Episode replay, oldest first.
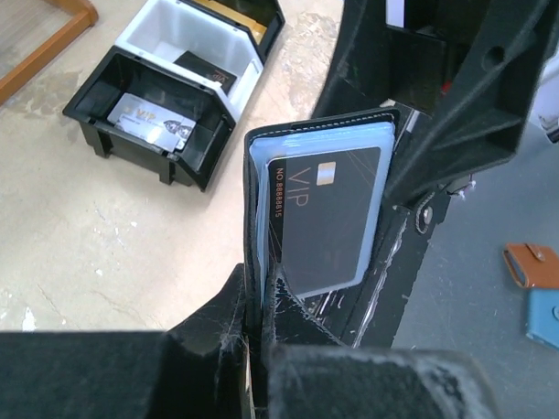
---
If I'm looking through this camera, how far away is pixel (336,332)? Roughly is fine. about 48 centimeters
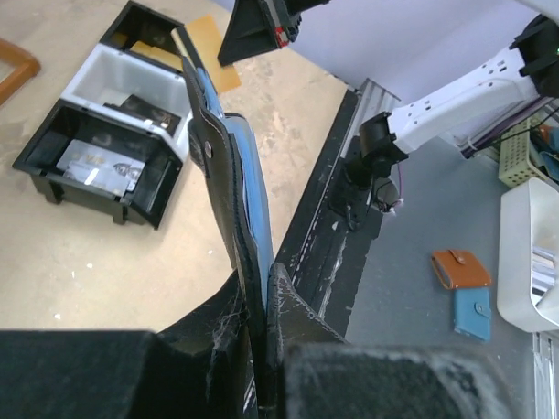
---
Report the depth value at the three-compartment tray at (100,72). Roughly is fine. about 56 centimeters
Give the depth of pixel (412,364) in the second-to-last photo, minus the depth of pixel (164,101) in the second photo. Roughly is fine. -57 centimeters
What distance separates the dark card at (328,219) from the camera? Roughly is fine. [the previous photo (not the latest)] about 17 centimeters
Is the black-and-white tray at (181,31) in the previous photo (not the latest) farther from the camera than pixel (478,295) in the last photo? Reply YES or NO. NO
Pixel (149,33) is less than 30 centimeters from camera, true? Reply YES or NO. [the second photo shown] NO
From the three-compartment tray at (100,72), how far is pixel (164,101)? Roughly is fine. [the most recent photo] about 10 centimeters
